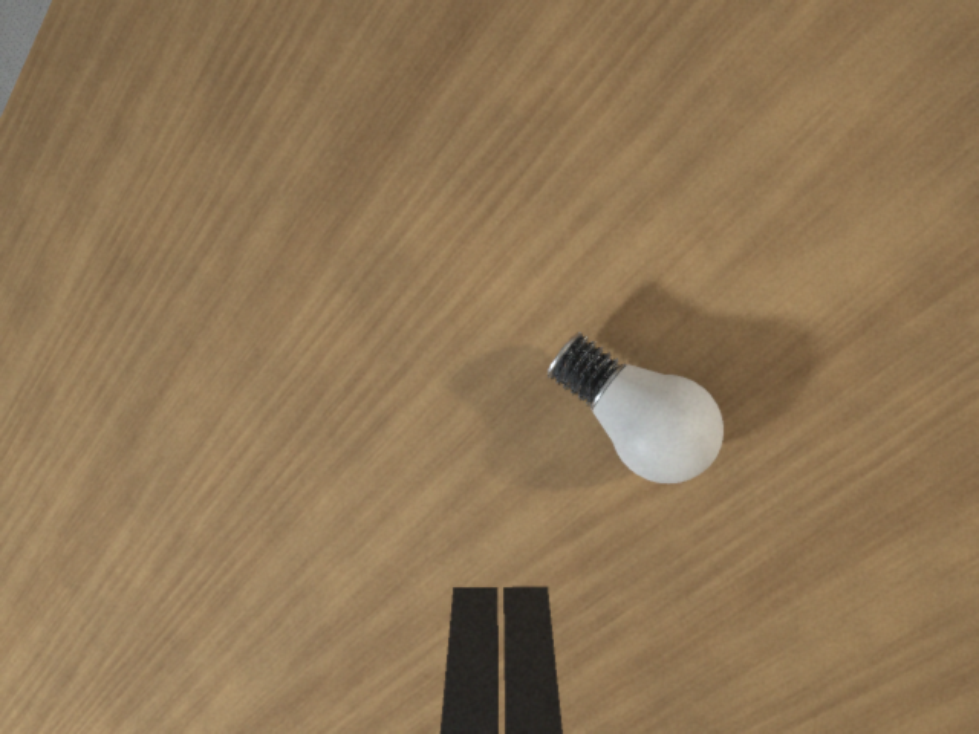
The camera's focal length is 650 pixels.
the bulb located at x=643, y=412 vs the point at x=935, y=643 nearest fingers = the bulb located at x=643, y=412
the point at x=910, y=717 left-right offset relative to the gripper = right by 6.9 inches
the point at x=910, y=717 forward distance from tips along the tool axis = 4.7 inches
sensor-to-point at x=173, y=381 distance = 16.8 inches
the point at x=173, y=381 left or right of hand = left
